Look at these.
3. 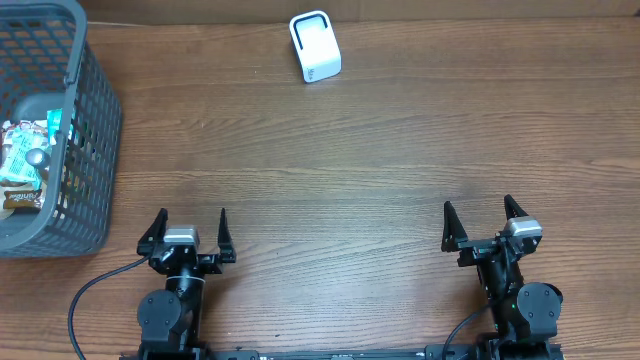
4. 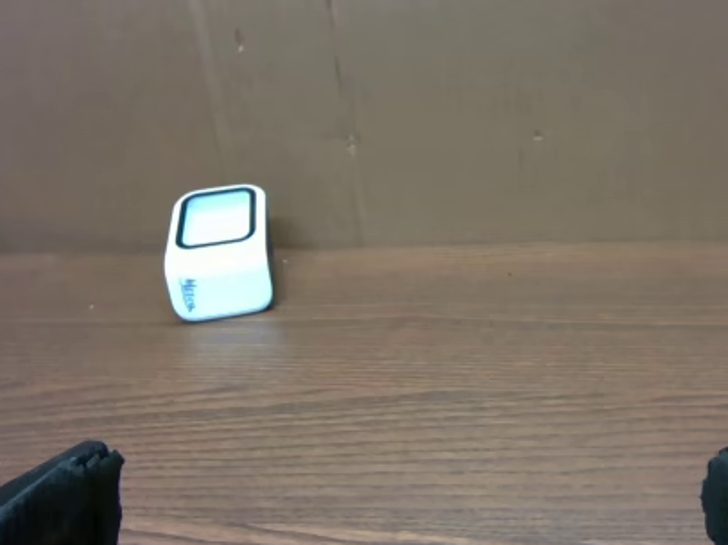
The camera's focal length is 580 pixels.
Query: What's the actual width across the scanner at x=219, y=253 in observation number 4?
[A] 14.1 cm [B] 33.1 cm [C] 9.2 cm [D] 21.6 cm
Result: C
